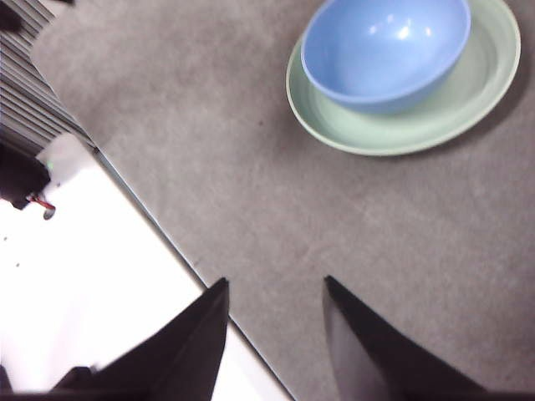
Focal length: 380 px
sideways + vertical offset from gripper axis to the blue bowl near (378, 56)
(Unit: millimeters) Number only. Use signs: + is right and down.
(100, -69)
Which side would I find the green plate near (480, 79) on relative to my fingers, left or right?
right
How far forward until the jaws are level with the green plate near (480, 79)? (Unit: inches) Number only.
9.0
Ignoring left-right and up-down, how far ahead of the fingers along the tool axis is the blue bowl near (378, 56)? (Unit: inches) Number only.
11.3
